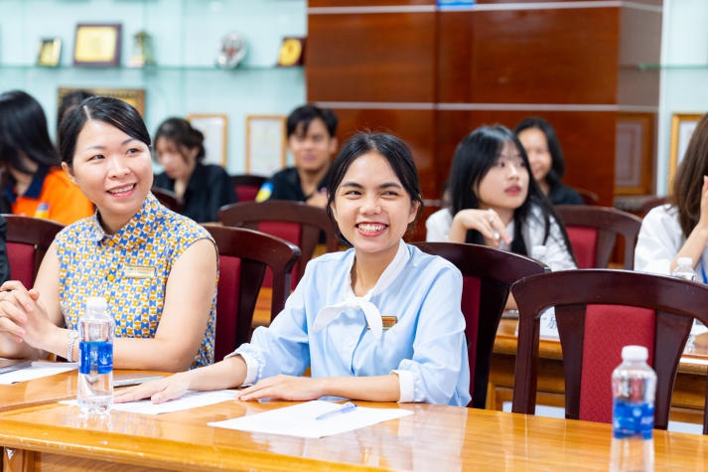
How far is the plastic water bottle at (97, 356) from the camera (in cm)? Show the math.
Opposite edges: (96, 297), (95, 413)
Physical span across the view ≈ 21.6 cm
Apparent span = √((96 − 95)² + (413 − 297)²) = 116 px
Focal length ≈ 1560 px
Depth = focal length × physical span / apparent span = 1560 × 21.6 / 116 = 290.5 cm
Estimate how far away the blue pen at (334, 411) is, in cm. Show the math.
Opposite edges: (315, 419), (356, 404)
Physical span across the view ≈ 8.1 cm
Apparent span = √((356 − 315)² + (419 − 404)²) = 44 px
Depth = focal length × physical span / apparent span = 1560 × 8.1 / 44 = 287.2 cm
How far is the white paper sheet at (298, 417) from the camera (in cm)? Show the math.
Opposite edges: (212, 422), (388, 421)
Physical span across the view ≈ 31.5 cm
Apparent span = √((388 − 212)² + (422 − 421)²) = 176 px
Depth = focal length × physical span / apparent span = 1560 × 31.5 / 176 = 279.2 cm
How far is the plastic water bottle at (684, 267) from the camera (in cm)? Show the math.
Opposite edges: (684, 257), (684, 279)
Physical span across the view ≈ 6.4 cm
Apparent span = 279 − 257 = 22 px
Depth = focal length × physical span / apparent span = 1560 × 6.4 / 22 = 453.8 cm
